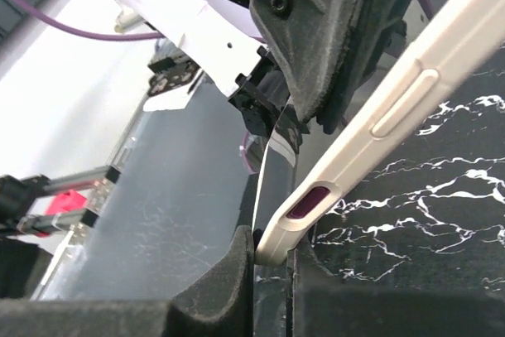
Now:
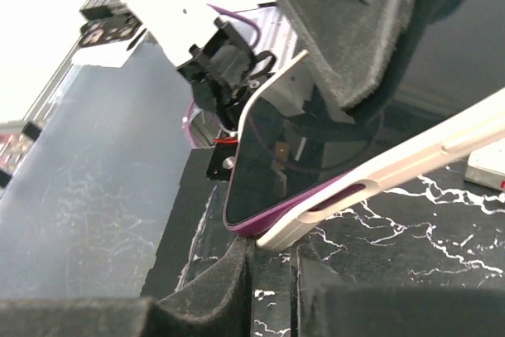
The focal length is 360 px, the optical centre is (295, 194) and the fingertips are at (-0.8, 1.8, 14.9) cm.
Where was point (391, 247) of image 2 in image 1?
[460, 254]
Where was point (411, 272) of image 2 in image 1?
[485, 279]
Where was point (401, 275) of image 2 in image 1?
[473, 284]
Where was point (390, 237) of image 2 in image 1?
[457, 243]
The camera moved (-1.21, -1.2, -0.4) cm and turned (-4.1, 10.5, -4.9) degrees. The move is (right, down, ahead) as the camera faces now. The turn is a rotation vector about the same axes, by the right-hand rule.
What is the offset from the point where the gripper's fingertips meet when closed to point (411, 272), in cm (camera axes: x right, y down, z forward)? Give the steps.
Match in image 1: (485, 279)
Lens distortion: small, but there's too little parallax to triangulate reliably
Estimated depth ~ 35.7 cm
Right of the camera = (x - centre x) * depth / focal length = (411 - 295) * 35.7 / 360 = 11.5 cm
Down from the camera = (y - centre y) * depth / focal length = (272 - 194) * 35.7 / 360 = 7.7 cm
Offset = (right, down, depth) - fingertips = (11.5, 7.7, 35.7) - (-0.8, 1.8, 14.9) = (12.3, 5.9, 20.8) cm
Between the fingers? no
